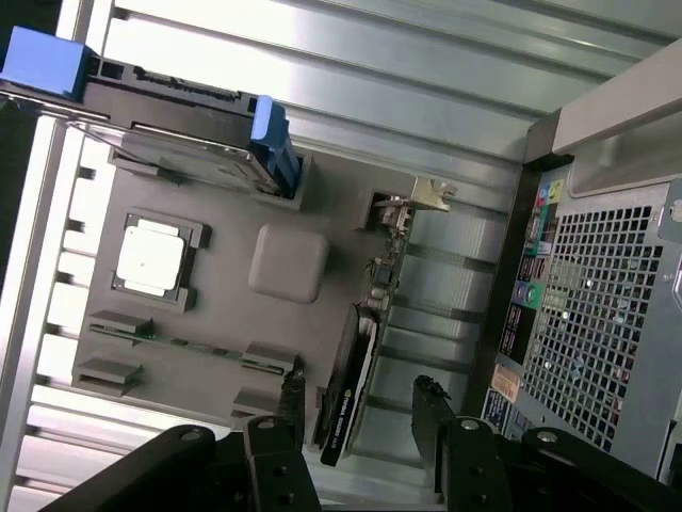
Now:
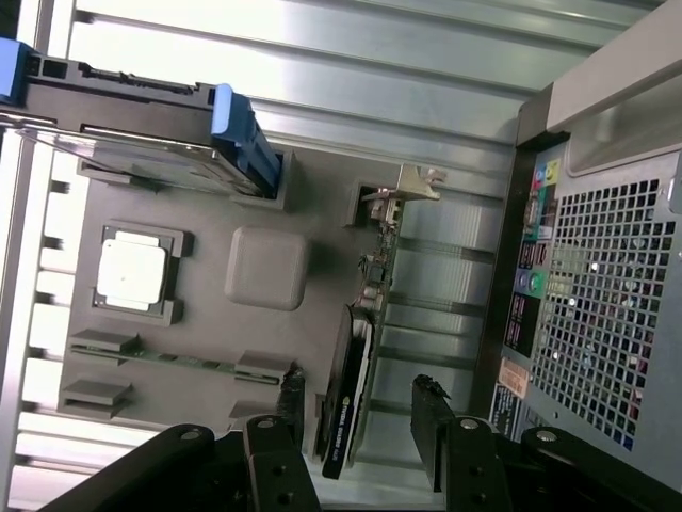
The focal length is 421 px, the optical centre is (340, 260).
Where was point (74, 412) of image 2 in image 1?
[87, 388]
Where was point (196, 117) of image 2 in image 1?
[237, 123]
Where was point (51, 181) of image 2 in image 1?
[79, 167]
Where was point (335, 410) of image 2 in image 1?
[336, 401]
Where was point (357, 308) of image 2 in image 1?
[363, 307]
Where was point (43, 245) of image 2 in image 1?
[66, 228]
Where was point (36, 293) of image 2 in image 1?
[57, 273]
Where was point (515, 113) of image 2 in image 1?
[523, 133]
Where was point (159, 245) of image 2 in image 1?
[178, 235]
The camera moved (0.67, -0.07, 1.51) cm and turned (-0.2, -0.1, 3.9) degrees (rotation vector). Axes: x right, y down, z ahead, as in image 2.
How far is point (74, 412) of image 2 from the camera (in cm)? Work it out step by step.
In image 1: (87, 388)
Lens distortion: small
Without the rotation = (87, 388) rotated by (0.2, 0.1, -3.9) degrees = (97, 403)
Disparity in x = 97 − 74 = 23 px
Pixels from centre = 97 − 340 = -243 px
Depth = (focal length × move right − pixels from centre × move ahead) / disparity = (421 × 0.67 − (-243) × 1.51) / 23 = (282.07 − (-366.93)) / 23 = 649 / 23 = 28.2 cm
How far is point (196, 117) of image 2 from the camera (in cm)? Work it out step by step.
In image 1: (237, 123)
Lens distortion: small
Without the rotation = (237, 123) rotated by (0.2, 0.1, -3.9) degrees = (229, 129)
Disparity in x = 229 − 196 = 33 px
Pixels from centre = 229 − 340 = -111 px
Depth = (focal length × move right − pixels from centre × move ahead) / disparity = (421 × 0.67 − (-111) × 1.51) / 33 = (282.07 − (-167.61)) / 33 = 449.68 / 33 = 13.6 cm
